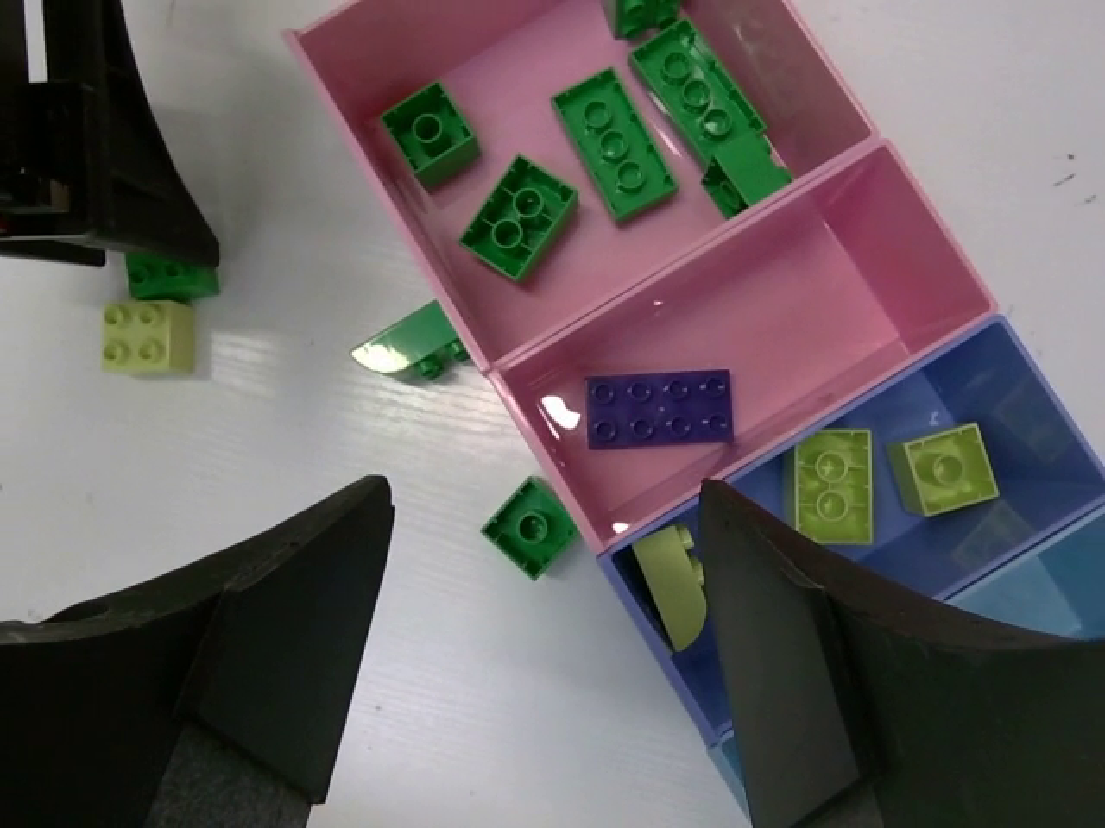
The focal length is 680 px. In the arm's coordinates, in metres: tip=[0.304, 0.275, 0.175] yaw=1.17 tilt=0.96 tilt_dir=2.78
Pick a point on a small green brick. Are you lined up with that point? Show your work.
Small green brick: at (529, 526)
Going straight down, the gripper lands at: (568, 487)
Offset right in the picture ≈ -0.020 m
Offset up in the picture ≈ -0.018 m
Picture right, in the arm's axes = (cos(yaw), sin(yaw)) = (cos(1.17), sin(1.17)) = (0.390, 0.921)
Picture up, in the arm's axes = (-sin(yaw), cos(yaw)) = (-0.921, 0.390)
Move = offset right × picture right + offset up × picture up = -0.020 × (0.390, 0.921) + (-0.018) × (-0.921, 0.390) = (0.009, -0.025) m
Target = tip + move = (0.304, 0.275) + (0.009, -0.025) = (0.313, 0.250) m
Distance to move = √(0.009² + (-0.025)²) = 0.027 m
Lined up (within 0.02 m)? 0.027 ≥ 0.02, so no
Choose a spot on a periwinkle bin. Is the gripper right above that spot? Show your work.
Periwinkle bin: at (1019, 388)
Going straight down, the gripper lands at: (568, 487)
Offset right in the picture ≈ 0.163 m
Offset up in the picture ≈ 0.035 m
Picture right, in the arm's axes = (cos(yaw), sin(yaw)) = (cos(1.17), sin(1.17)) = (0.390, 0.921)
Picture up, in the arm's axes = (-sin(yaw), cos(yaw)) = (-0.921, 0.390)
Move = offset right × picture right + offset up × picture up = 0.163 × (0.390, 0.921) + 0.035 × (-0.921, 0.390) = (0.031, 0.164) m
Target = tip + move = (0.304, 0.275) + (0.031, 0.164) = (0.335, 0.439) m
Distance to move = √(0.031² + 0.164²) = 0.167 m
Lined up (within 0.02 m)? 0.167 ≥ 0.02, so no
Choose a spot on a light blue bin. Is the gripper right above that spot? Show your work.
Light blue bin: at (1054, 587)
Going straight down, the gripper lands at: (568, 487)
Offset right in the picture ≈ 0.206 m
Offset up in the picture ≈ -0.045 m
Picture right, in the arm's axes = (cos(yaw), sin(yaw)) = (cos(1.17), sin(1.17)) = (0.390, 0.921)
Picture up, in the arm's axes = (-sin(yaw), cos(yaw)) = (-0.921, 0.390)
Move = offset right × picture right + offset up × picture up = 0.206 × (0.390, 0.921) + (-0.045) × (-0.921, 0.390) = (0.122, 0.172) m
Target = tip + move = (0.304, 0.275) + (0.122, 0.172) = (0.426, 0.447) m
Distance to move = √(0.122² + 0.172²) = 0.211 m
Lined up (within 0.02 m)? 0.211 ≥ 0.02, so no
